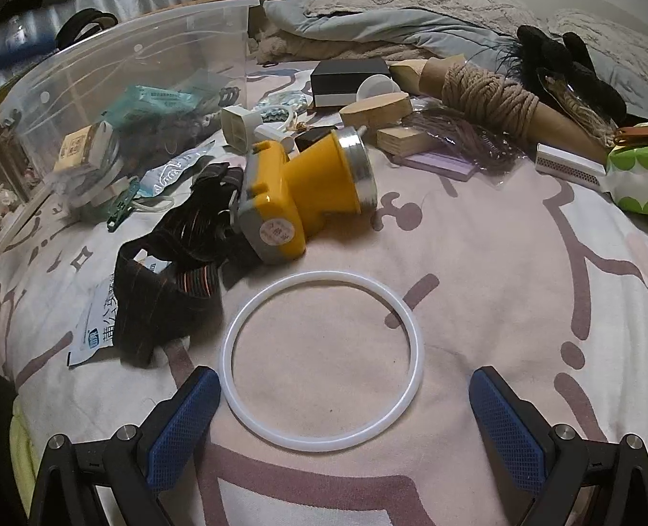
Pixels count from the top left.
(1) Q: distance between point <178, 165> and point <593, 368>?
A) 29 in
B) 14 in
Solution: B) 14 in
(2) Checking: how far is point <388, 434> from point <551, 290>?
A) 4 in
B) 1 in
C) 2 in
Solution: A) 4 in
(3) Pick the farther one: point <388, 434> or point <551, 290>.
A) point <388, 434>
B) point <551, 290>
Solution: B) point <551, 290>
(4) From the camera's point of view, which is nearer: point <178, 165> or point <593, 368>?
A) point <593, 368>
B) point <178, 165>
Solution: A) point <593, 368>
(5) 10 in: is point <456, 213> farther than that from the camera?
A) No
B) Yes
Solution: A) No
(6) For my depth test, please say which of point <261, 393> and point <462, 226> is the farther object.
A) point <261, 393>
B) point <462, 226>
Solution: B) point <462, 226>
